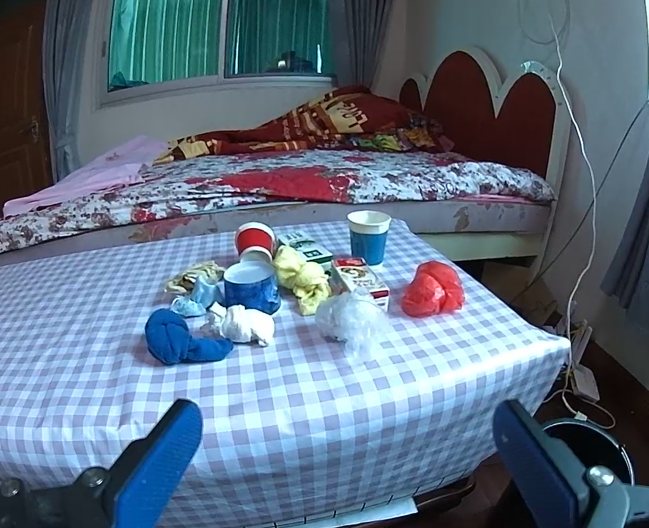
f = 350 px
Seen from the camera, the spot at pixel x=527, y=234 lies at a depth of 108.2 cm.
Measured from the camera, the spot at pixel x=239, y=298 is 42.4 cm away.
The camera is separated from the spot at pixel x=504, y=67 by 122.0 cm.
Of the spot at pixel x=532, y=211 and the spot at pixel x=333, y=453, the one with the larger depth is the spot at pixel x=532, y=211.
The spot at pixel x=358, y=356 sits 36.6 cm from the camera.
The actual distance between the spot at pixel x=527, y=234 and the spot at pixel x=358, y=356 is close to 101.2 cm.
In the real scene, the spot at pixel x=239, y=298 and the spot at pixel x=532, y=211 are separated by 105.0 cm, point to point.
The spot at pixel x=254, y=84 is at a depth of 197.7 cm.
